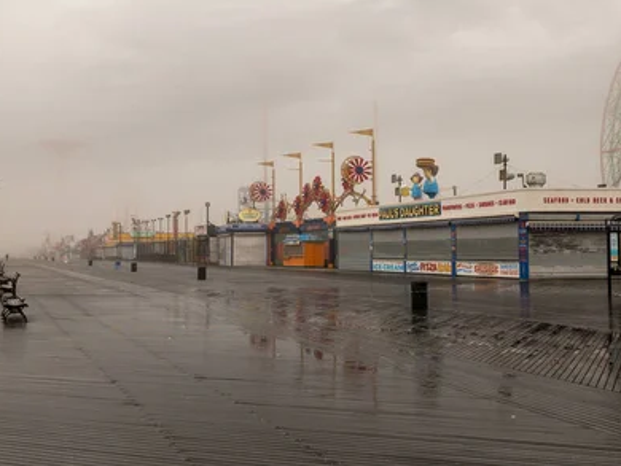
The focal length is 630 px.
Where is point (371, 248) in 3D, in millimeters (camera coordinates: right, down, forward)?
(5190, 1354, 52803)

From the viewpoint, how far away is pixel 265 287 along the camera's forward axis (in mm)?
34512

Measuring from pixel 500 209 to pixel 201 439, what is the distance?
34375 mm

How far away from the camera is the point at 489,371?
36.1 feet

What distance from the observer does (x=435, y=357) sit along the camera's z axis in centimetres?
1244

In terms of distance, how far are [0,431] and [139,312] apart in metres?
14.1

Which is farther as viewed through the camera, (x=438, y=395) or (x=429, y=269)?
(x=429, y=269)

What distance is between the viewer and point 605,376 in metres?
10.4

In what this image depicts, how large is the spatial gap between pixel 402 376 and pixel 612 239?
30.8 meters

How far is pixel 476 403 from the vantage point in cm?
880

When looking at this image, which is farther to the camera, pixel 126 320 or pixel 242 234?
pixel 242 234

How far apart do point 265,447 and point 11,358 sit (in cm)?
779

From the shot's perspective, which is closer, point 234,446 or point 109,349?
point 234,446

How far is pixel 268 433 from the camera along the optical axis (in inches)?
292

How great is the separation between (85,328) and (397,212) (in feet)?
112

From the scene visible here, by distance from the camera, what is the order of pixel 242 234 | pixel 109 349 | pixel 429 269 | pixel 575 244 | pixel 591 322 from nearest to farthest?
1. pixel 109 349
2. pixel 591 322
3. pixel 575 244
4. pixel 429 269
5. pixel 242 234

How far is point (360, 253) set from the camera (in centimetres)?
5457

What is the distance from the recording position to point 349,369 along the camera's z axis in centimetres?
1121

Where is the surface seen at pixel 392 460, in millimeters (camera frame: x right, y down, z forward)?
(838, 2325, 6412)

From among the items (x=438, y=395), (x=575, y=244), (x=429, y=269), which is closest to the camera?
(x=438, y=395)

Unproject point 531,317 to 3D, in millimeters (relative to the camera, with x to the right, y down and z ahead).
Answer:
(6702, 2566, 18977)

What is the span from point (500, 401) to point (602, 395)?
5.21 feet

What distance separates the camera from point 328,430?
752cm
